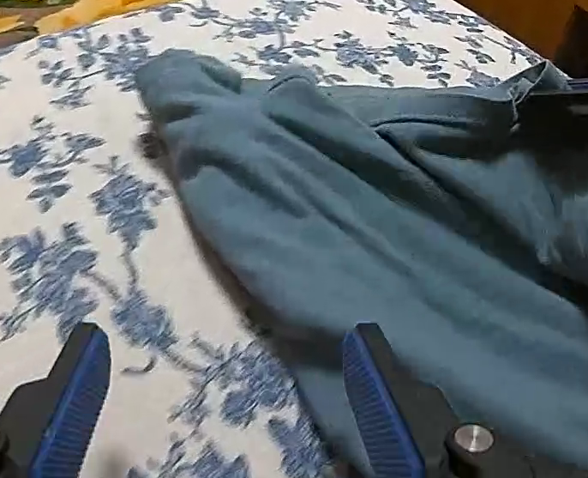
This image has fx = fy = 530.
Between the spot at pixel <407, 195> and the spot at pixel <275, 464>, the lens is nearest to the spot at pixel <275, 464>.
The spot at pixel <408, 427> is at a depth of 8 centimetres.
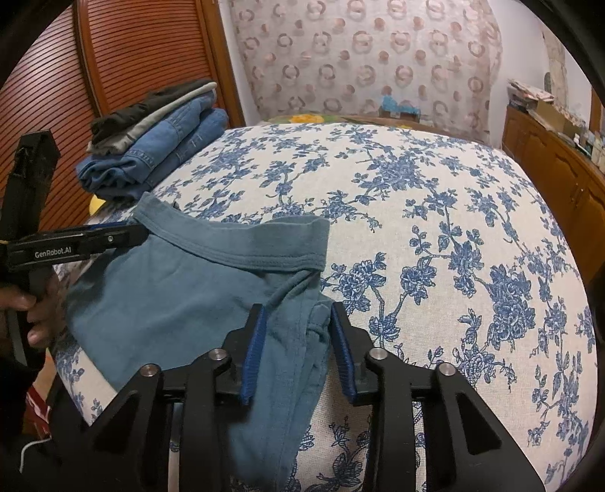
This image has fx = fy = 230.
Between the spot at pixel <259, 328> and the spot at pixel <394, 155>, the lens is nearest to the spot at pixel <259, 328>.
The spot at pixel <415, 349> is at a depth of 10 centimetres.
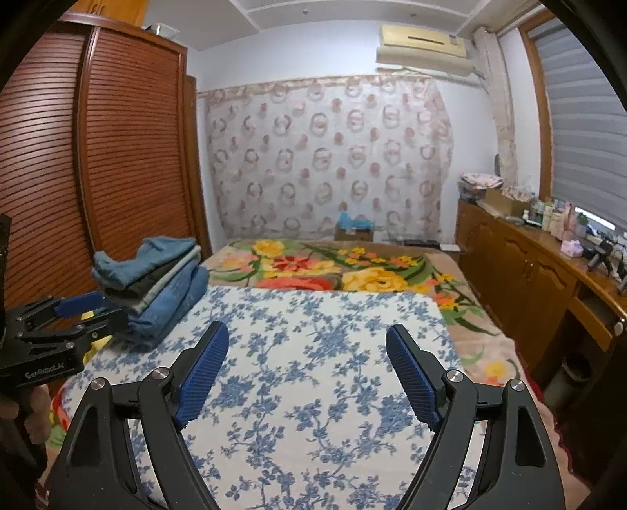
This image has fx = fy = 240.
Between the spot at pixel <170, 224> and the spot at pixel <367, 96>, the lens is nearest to the spot at pixel <170, 224>.
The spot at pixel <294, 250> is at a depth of 148 centimetres.
